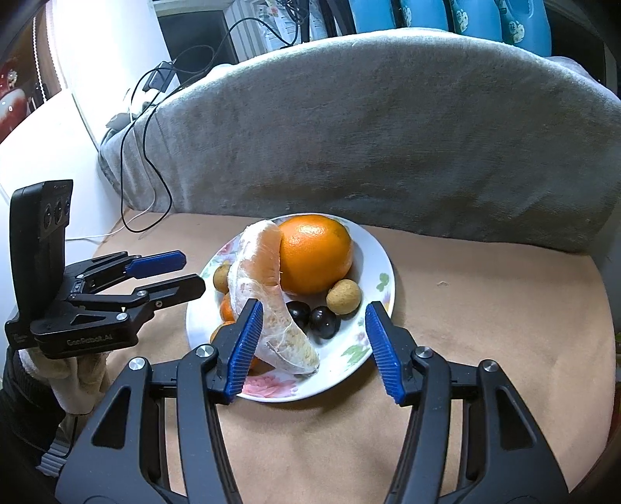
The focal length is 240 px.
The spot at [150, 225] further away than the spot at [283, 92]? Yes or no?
yes
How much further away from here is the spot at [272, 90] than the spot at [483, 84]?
approx. 6.8 cm
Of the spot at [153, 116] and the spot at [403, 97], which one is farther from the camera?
the spot at [153, 116]
